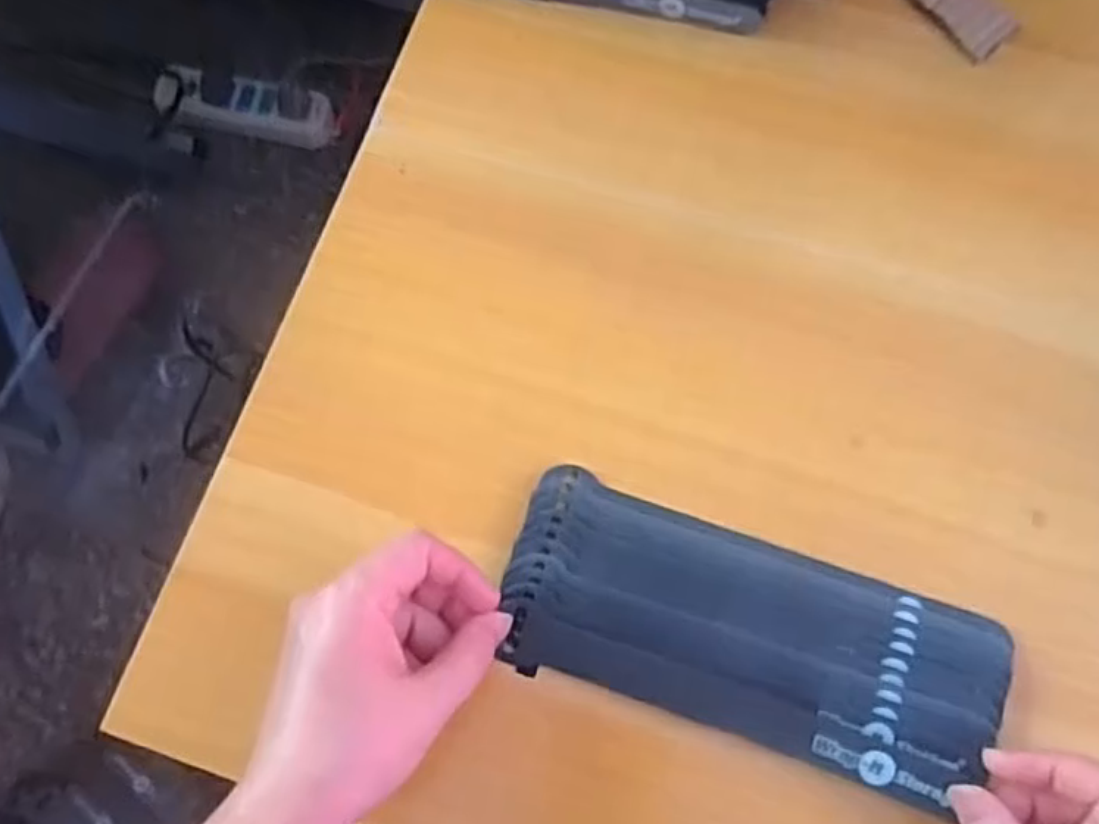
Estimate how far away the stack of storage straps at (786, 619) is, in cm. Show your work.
Endpoints: (509, 557), (999, 730)
True span ≈ 20.7 cm
Span in the image = √((999 - 509)² + (730 - 557)²) = 520 px
Focal length ≈ 940 px
Depth = focal length × true span / span in the image = 940 × 20.7 / 520 = 37.4 cm
